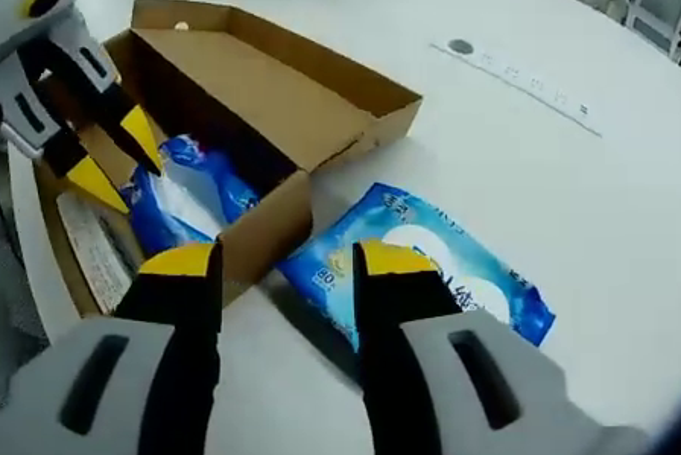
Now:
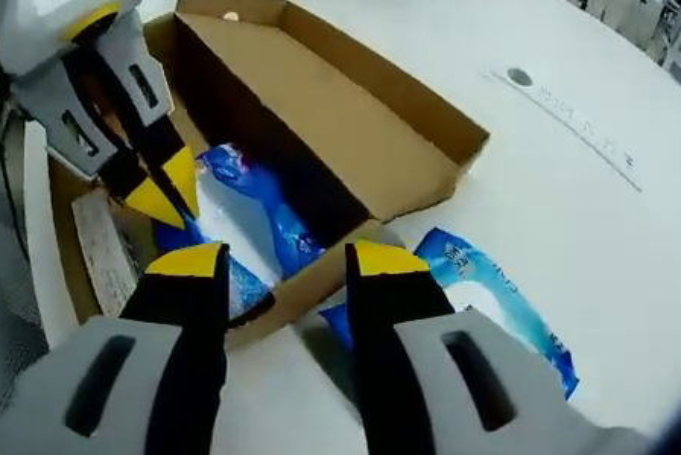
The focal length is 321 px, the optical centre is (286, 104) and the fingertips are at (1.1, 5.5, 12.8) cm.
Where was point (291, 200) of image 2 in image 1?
[241, 173]
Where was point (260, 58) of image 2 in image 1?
[209, 59]
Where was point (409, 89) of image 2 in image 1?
[345, 68]
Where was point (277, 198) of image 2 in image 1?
[227, 171]
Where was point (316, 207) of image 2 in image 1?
[258, 172]
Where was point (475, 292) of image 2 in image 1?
[420, 236]
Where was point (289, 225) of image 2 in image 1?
[239, 193]
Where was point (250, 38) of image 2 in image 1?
[199, 43]
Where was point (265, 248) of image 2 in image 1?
[220, 214]
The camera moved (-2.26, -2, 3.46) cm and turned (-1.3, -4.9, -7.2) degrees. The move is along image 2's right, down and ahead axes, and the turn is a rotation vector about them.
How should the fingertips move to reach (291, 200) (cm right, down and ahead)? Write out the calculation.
Match in image 1: (241, 173)
Lens distortion: small
Corrected for the turn = (241, 173) rotated by (1.3, 4.9, 7.2) degrees = (261, 160)
Parallax in y = 160 - 200 = -40 px
Pixels from centre = 160 - 104 = 56 px
Depth = (focal length * move down - pixels from centre * move ahead) / parallax = (321 * (-2) - 56 * 3.46) / (-40) = (-642 - 193.76) / (-40) = -835.76 / (-40) = 20.9 cm
Right of the camera ≈ 0.4 cm
Down from the camera ≈ 6.5 cm
Offset = (right, down, depth) - fingertips = (0.4, 6.5, 20.9) - (1.1, 5.5, 12.8) = (-0.7, 1.0, 8.1) cm
Is that point where the fingertips would close? no
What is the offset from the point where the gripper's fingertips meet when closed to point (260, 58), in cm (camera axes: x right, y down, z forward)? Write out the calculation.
Match in image 1: (209, 59)
Lens distortion: too large to triangulate
Estimated depth ≈ 28.7 cm
Right of the camera = (x - centre x) * depth / focal length = (260 - 286) * 28.7 / 321 = -2.3 cm
Down from the camera = (y - centre y) * depth / focal length = (58 - 104) * 28.7 / 321 = -4.1 cm
Offset = (right, down, depth) - fingertips = (-2.3, -4.1, 28.7) - (1.1, 5.5, 12.8) = (-3.4, -9.6, 15.9) cm
Is that point where the fingertips would close? no
